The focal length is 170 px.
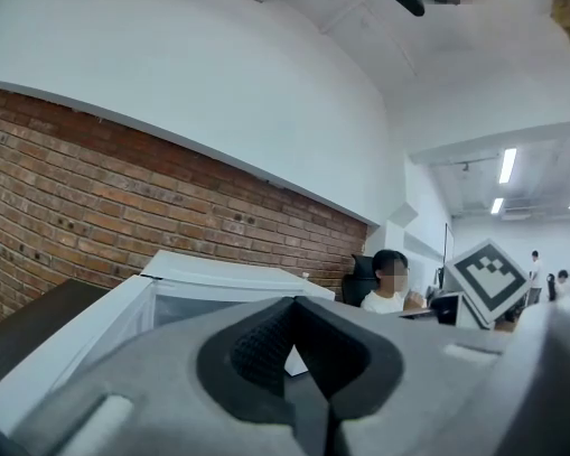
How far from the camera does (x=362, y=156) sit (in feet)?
3.863

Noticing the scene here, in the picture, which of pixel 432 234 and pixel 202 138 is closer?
pixel 202 138

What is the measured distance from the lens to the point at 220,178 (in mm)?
759

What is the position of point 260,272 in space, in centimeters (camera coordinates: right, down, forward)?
(-7.3, 13.2, 49.2)

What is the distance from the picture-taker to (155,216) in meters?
0.615

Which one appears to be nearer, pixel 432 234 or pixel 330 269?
pixel 330 269

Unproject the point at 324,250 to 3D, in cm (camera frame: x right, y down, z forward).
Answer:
(26.5, 15.4, 112.5)

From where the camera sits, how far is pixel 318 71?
948 mm

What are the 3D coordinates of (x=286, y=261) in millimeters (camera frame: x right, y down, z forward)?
(6, 193, 962)

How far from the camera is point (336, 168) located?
3.296ft

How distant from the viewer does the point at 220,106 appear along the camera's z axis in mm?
620

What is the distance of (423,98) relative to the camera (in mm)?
1126

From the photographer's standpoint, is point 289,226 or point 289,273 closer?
point 289,273

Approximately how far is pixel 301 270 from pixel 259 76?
1140mm

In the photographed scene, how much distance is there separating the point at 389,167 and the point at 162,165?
5.379 ft

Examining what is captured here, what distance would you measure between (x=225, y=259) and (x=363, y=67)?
2.259m

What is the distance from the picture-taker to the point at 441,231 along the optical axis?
9.496ft

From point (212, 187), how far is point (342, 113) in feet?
3.486

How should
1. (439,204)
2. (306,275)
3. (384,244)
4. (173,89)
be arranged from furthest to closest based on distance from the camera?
(439,204), (384,244), (306,275), (173,89)

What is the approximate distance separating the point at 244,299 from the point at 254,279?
0.061 metres

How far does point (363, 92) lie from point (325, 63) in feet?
1.745

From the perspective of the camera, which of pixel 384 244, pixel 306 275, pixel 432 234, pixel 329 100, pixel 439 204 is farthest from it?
pixel 439 204

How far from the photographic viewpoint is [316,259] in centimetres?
108.7
